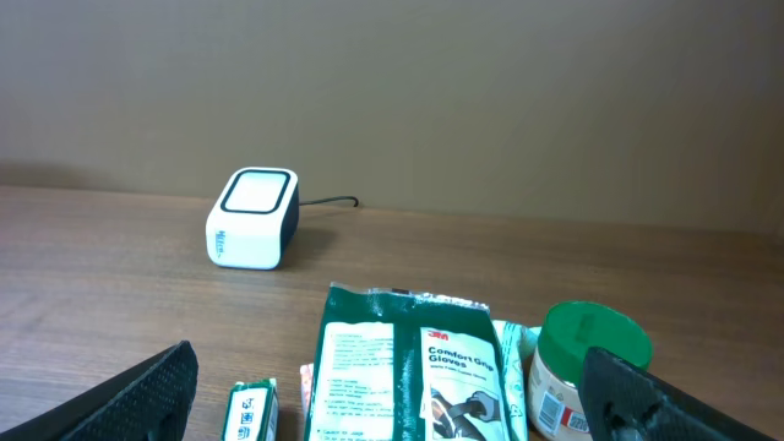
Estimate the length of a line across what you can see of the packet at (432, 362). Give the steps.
Real size ≈ 13.6 cm
Edge pixels: (315, 362), (502, 362)
Size in pixels = 502 − 315 = 187 px
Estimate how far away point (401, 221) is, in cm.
59.7
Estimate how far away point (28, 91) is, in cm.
62.3
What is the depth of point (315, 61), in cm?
55.8
